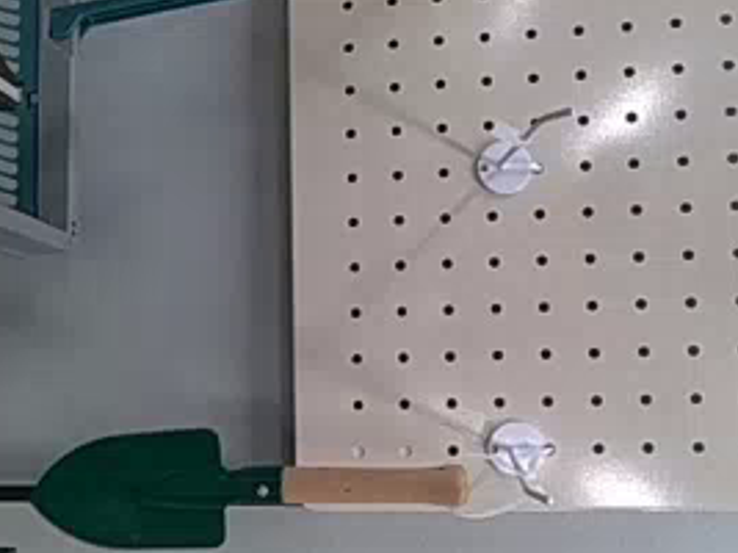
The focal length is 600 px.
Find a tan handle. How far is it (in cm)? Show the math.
Location: (435, 485)
Endpoints: (283, 486), (468, 486)
Apparent span = 468 - 283 = 185 px
Physical span: about 8.8 cm
Distance from the camera = focal length * physical span / apparent span = 600 * 8.8 / 185 = 28.5 cm
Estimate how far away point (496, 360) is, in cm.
36.9
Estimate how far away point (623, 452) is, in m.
0.36
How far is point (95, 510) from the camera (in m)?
0.31
